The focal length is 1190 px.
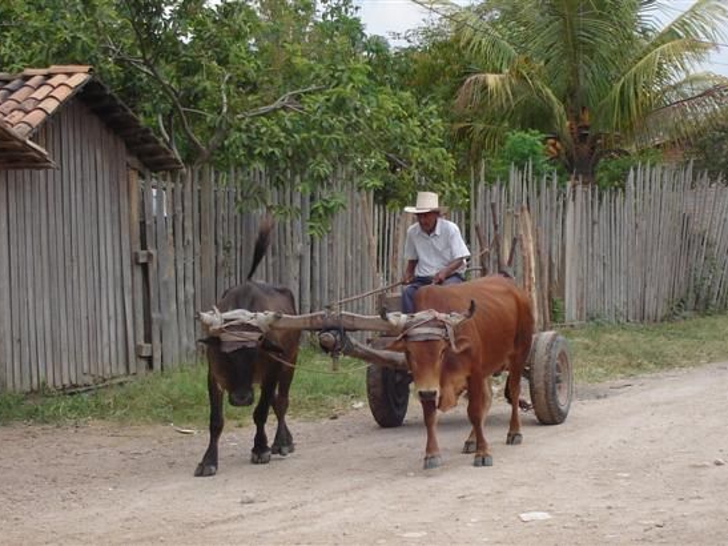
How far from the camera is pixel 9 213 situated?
39.0 ft

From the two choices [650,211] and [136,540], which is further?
[650,211]

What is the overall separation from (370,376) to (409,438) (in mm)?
710

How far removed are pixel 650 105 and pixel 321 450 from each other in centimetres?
1385

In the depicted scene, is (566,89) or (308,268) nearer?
(308,268)

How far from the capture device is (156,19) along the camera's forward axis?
12.9 meters

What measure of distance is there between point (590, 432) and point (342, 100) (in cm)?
490

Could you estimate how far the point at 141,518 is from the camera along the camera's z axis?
7682 mm

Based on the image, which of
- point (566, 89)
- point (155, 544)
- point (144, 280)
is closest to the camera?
point (155, 544)

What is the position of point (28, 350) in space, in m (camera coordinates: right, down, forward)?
(-3.40, 0.79, 12.06)

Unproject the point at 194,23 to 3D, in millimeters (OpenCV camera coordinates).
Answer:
(-1825, -2695, 12845)

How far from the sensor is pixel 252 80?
13.9m

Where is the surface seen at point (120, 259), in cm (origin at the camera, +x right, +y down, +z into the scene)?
(-271, -16, 1324)

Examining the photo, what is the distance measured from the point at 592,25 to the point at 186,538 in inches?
635

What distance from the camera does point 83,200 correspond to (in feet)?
42.3

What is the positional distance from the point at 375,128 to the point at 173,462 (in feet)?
17.3

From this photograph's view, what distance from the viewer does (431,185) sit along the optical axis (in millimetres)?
14839

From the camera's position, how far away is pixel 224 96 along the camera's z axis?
13127 mm

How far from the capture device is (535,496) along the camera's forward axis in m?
7.83

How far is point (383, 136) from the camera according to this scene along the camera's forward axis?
13985 millimetres

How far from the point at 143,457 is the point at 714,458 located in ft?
15.3

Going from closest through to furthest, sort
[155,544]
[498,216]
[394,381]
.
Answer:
[155,544], [394,381], [498,216]
